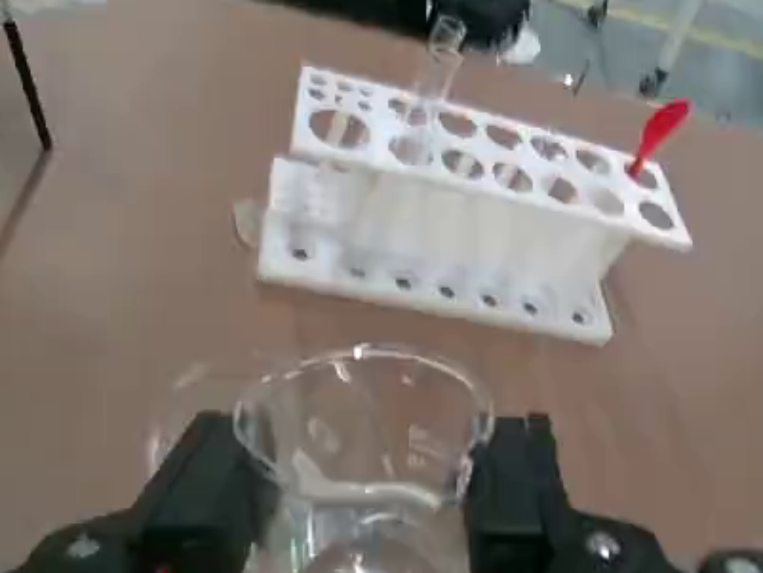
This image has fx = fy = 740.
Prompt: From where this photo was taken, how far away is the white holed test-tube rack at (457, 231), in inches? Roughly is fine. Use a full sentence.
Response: The white holed test-tube rack at (457, 231) appears at a camera distance of 17 in.

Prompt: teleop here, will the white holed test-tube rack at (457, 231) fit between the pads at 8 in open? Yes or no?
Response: Yes

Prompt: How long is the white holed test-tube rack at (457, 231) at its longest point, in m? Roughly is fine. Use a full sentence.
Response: The actual length of the white holed test-tube rack at (457, 231) is close to 0.22 m.

